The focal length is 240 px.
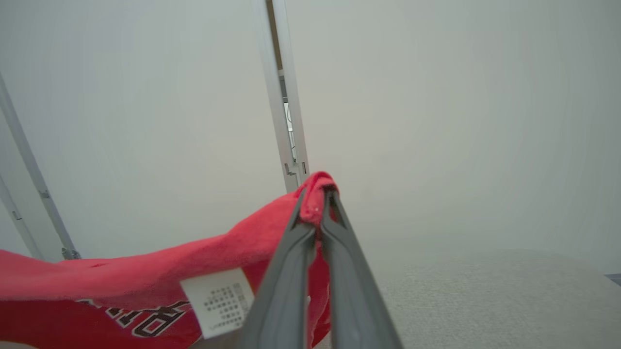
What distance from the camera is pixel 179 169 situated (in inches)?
30.18

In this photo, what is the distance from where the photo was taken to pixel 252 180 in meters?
0.736

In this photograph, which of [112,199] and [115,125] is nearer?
[115,125]

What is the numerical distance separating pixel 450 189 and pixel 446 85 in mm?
273

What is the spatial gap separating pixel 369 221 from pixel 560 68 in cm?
59.0

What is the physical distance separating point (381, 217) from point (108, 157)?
3.020ft

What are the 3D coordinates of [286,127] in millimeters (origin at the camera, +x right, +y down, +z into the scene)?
(-66, -129, 673)

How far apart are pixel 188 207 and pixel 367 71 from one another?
0.698m

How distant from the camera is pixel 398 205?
0.687 metres

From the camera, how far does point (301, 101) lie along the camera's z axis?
647mm

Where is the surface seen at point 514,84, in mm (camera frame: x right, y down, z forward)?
(485, -213, 553)

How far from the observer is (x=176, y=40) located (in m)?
0.649

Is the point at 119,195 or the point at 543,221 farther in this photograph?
the point at 119,195

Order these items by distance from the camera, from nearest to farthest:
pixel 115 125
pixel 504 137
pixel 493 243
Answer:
pixel 504 137 → pixel 493 243 → pixel 115 125

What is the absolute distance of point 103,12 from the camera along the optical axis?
657mm

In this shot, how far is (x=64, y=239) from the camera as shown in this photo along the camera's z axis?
93.0 centimetres

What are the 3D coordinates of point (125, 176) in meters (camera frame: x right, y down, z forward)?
(-0.637, 0.011, 0.810)

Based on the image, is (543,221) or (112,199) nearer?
(543,221)

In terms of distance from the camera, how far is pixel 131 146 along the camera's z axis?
77.0cm

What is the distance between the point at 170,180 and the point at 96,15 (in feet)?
1.732

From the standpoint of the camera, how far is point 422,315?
310 mm

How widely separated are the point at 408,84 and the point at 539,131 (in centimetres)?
34.2

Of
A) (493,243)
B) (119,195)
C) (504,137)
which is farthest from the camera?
(119,195)
